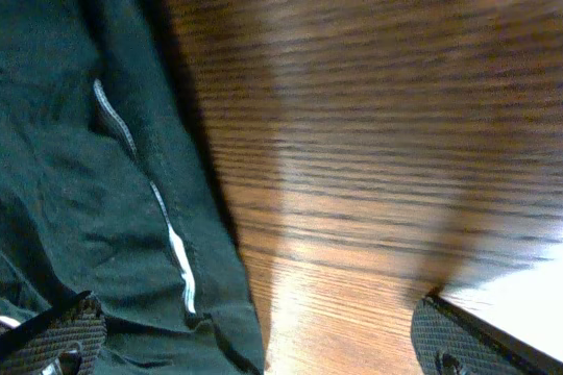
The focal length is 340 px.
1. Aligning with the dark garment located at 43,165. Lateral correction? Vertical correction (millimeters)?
Shift 85 millimeters left and 24 millimeters up.
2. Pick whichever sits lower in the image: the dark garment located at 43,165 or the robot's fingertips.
The robot's fingertips are lower in the image.
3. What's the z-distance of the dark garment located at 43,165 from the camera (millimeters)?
133 millimeters, roughly.
